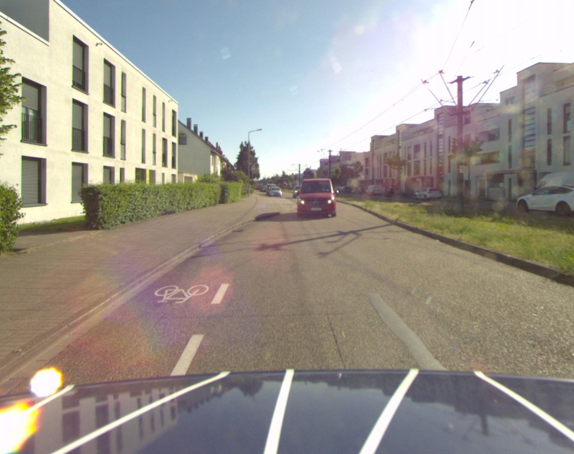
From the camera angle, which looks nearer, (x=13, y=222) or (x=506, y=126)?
(x=13, y=222)

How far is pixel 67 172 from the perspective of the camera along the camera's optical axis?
1590 centimetres

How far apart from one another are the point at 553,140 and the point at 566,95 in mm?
4033

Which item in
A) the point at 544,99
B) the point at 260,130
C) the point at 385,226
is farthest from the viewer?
the point at 260,130

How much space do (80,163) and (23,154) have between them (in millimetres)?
3833

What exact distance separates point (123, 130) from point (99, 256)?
15.8m

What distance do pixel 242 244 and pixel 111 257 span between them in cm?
359

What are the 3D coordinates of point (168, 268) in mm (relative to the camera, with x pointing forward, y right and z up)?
(7517, -2390, -807)

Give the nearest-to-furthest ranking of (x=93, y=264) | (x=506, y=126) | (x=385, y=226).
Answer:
(x=93, y=264)
(x=385, y=226)
(x=506, y=126)

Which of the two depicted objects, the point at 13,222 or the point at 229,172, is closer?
the point at 13,222

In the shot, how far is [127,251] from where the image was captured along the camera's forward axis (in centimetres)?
913

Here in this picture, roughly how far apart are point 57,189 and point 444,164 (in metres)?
42.3

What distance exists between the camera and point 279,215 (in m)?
20.7

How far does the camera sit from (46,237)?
1111cm

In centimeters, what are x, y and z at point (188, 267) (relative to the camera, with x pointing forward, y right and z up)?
(794, -210, -82)

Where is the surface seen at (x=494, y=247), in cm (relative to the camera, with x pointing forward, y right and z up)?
(794, 445, -41)

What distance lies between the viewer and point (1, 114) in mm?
6929

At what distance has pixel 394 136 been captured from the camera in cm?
7497

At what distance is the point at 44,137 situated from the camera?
1425 cm

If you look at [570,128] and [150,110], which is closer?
[150,110]

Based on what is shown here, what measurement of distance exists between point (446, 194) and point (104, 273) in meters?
45.2

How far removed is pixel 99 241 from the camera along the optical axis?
10296 millimetres

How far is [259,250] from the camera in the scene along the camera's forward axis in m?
9.69
